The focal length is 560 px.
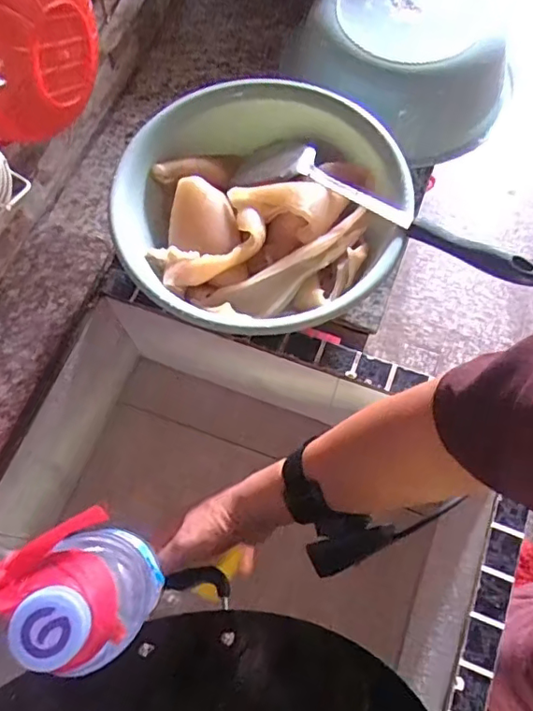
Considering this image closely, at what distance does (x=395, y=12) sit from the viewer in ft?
2.301

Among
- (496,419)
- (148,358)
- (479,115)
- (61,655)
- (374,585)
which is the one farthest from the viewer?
(148,358)

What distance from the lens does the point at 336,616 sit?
65.5 centimetres

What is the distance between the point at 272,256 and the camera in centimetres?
58.7

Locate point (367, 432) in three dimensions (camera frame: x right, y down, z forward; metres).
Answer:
(0.070, 0.053, 0.385)

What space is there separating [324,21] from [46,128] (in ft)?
1.196

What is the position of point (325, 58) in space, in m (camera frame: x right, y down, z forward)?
(0.077, -0.386, 0.725)

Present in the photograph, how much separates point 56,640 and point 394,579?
491mm

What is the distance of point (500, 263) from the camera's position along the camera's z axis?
0.497 m

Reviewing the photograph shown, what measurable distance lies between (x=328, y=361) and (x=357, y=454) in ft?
0.740

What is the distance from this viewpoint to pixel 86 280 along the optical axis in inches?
25.22

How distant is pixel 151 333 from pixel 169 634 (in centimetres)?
35.3

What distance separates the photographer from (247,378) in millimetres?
730

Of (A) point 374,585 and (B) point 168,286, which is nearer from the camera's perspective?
(B) point 168,286

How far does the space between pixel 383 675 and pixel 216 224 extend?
441 millimetres

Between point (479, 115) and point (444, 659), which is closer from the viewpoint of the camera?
point (444, 659)

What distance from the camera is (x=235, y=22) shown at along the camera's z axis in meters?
0.810

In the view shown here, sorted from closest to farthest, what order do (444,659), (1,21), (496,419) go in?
(496,419) → (1,21) → (444,659)

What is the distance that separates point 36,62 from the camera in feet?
1.546

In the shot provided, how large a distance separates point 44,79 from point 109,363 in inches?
13.51

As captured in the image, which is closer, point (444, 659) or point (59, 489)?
point (444, 659)

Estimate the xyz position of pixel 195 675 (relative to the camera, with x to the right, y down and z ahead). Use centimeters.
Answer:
(-6.5, 29.4, 51.3)

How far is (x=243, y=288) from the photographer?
0.570 metres
